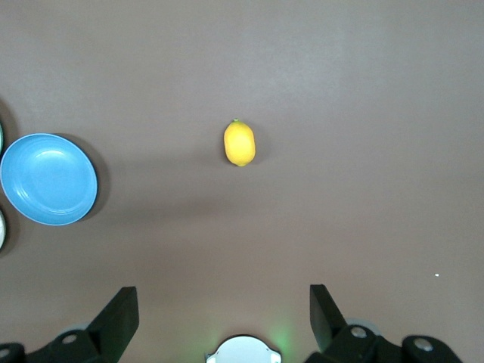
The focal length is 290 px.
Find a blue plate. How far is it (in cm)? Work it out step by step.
Pixel: (49, 181)
Edge pixels: (48, 134), (48, 224)
Size in pixels = 224 − 134 = 90 px
True size ≈ 19.5 cm
Distance from the camera = focal length × true size / size in pixels = 290 × 19.5 / 90 = 62.8 cm
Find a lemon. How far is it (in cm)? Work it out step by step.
Pixel: (239, 141)
Edge pixels: (236, 118), (242, 166)
Size in pixels = √((242 − 236)² + (166 − 118)²) = 48 px
True size ≈ 9.3 cm
Distance from the camera = focal length × true size / size in pixels = 290 × 9.3 / 48 = 56.2 cm
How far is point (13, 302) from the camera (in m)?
0.698
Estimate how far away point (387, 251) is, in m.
0.667
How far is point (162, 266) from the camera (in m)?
0.675
